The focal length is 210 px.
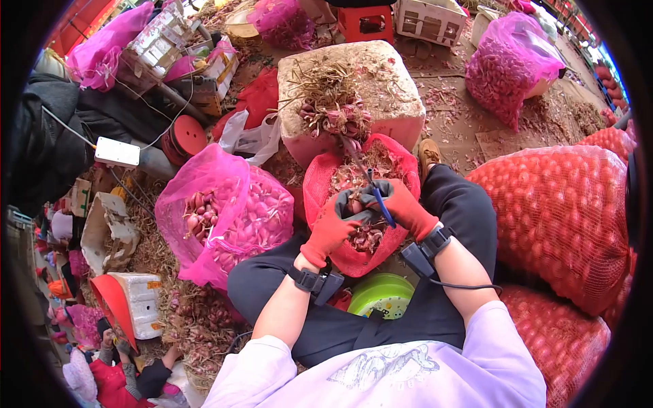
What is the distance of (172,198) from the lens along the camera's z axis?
47.9 cm

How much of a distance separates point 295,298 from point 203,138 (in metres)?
1.092

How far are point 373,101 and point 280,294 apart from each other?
0.557 metres

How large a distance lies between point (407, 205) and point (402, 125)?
35.9 cm

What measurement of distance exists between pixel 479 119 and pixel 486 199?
0.841 meters

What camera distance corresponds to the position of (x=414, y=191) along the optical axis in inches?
18.43

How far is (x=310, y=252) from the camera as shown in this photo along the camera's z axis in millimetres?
347

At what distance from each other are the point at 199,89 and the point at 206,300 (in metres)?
1.091

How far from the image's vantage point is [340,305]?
0.636 m

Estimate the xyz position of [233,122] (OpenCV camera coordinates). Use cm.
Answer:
(-41.2, -35.3, 84.0)

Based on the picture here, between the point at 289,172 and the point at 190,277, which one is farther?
the point at 289,172

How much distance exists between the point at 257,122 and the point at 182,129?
428mm

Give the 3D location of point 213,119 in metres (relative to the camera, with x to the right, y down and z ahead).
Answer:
(-0.667, -0.484, 1.067)

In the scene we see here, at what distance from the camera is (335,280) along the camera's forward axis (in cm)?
36.0

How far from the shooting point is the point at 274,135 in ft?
2.821

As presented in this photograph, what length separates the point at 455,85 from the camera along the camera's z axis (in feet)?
2.986

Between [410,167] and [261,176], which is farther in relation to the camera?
[261,176]

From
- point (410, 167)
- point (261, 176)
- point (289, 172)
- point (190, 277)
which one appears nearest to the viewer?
point (190, 277)

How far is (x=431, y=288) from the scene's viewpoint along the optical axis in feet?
1.310

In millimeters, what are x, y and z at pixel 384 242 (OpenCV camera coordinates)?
(158, 113, 526)

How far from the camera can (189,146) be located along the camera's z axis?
88.3cm

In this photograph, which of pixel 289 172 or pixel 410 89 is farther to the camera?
pixel 289 172

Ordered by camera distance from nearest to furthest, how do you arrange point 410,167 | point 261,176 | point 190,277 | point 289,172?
point 190,277
point 410,167
point 261,176
point 289,172
